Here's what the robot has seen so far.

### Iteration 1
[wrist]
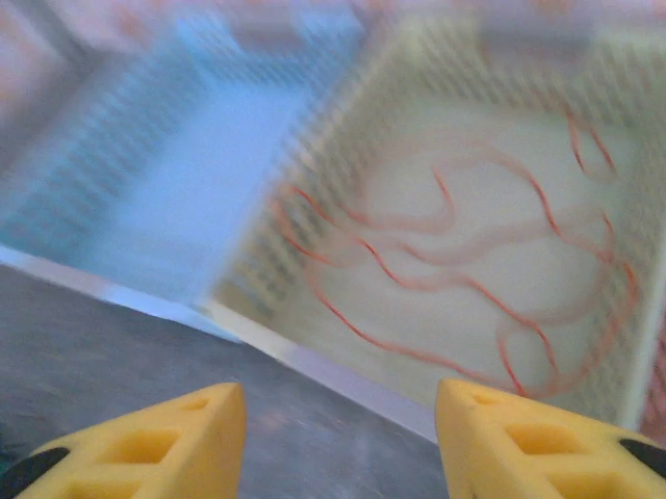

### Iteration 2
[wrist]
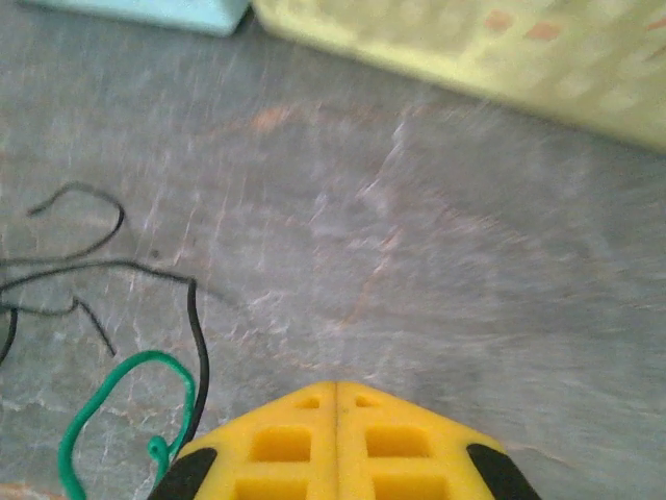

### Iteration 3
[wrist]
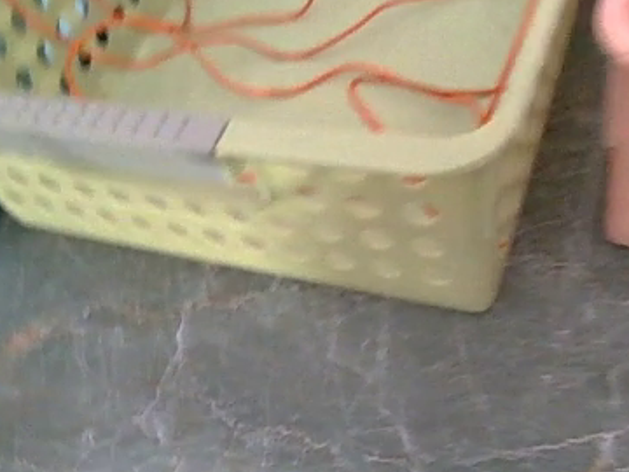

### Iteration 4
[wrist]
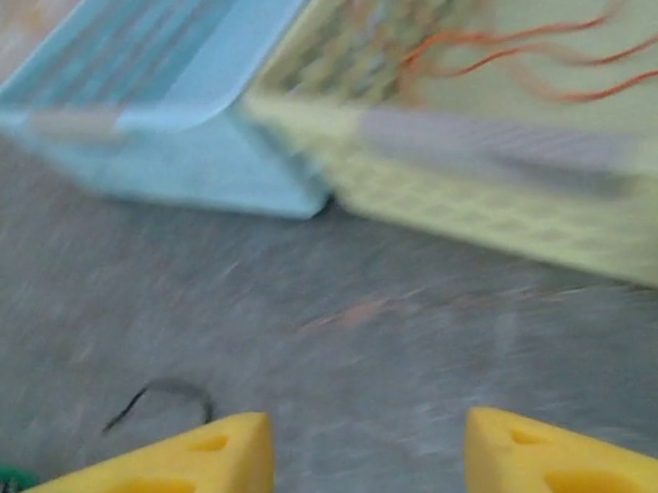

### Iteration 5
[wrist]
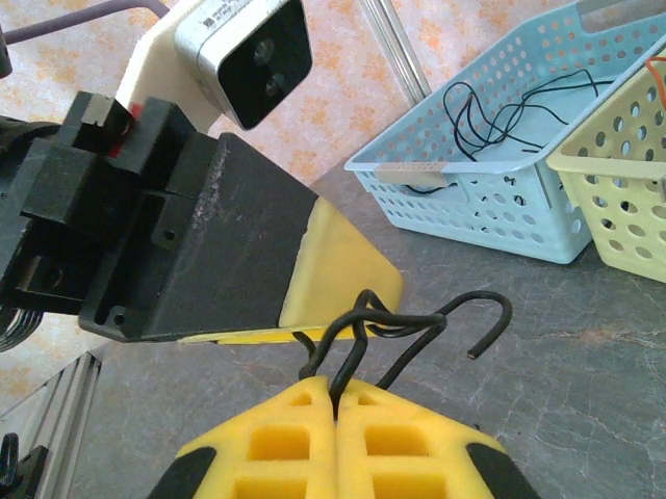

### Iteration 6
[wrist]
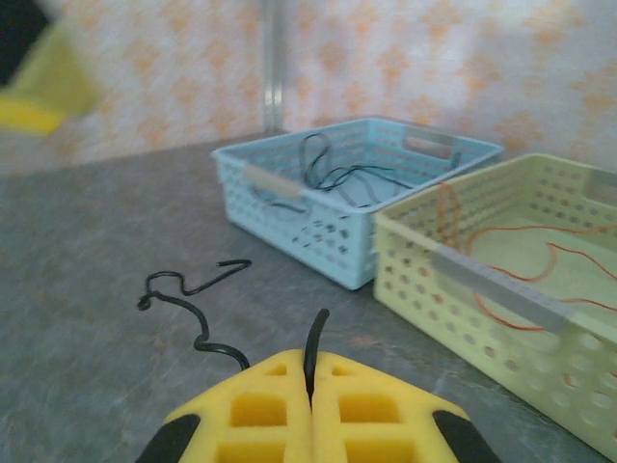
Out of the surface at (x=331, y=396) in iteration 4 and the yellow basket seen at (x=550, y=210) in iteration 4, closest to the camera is the yellow basket seen at (x=550, y=210) in iteration 4.
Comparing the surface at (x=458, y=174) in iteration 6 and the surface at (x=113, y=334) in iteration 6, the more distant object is the surface at (x=458, y=174) in iteration 6.
